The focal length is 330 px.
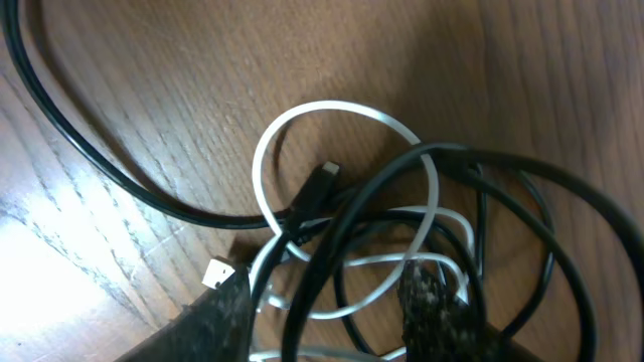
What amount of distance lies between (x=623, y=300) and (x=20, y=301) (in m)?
0.313

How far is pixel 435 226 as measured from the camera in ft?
0.495

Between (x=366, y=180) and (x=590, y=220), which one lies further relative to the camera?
(x=590, y=220)

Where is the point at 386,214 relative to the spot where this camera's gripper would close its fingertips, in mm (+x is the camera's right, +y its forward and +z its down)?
(30, 50, -19)

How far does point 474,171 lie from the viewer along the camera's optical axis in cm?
15.2

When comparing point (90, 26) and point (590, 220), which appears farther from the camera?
point (590, 220)

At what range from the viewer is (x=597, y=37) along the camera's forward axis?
0.159m

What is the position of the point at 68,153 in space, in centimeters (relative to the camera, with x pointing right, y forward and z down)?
(-9.6, 12.3, -1.0)

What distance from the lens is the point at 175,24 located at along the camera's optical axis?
122 millimetres

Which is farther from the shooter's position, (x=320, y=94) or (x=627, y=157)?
(x=627, y=157)

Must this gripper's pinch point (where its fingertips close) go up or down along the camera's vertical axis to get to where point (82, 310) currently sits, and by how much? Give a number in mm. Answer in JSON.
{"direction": "down", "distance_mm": 20}

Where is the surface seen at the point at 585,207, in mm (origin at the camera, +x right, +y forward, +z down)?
(146, 178, 15)

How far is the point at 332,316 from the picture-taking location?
152 millimetres

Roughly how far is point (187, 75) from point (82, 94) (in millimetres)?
39

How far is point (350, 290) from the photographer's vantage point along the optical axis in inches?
6.25

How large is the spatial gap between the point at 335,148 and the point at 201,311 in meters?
0.091

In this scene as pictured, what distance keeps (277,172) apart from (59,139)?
0.083 meters

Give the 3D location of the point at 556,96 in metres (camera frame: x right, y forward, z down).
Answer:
(0.118, 0.161, -0.042)

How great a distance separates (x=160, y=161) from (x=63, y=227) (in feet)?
0.150

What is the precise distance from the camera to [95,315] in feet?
0.449

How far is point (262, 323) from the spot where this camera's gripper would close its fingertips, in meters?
0.072

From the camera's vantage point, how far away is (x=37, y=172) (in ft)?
0.402

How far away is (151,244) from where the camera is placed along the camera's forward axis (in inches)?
5.35

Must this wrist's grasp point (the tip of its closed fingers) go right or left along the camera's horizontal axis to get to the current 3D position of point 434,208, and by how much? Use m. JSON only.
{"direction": "right", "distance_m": 0.050}

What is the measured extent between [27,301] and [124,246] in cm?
4.3
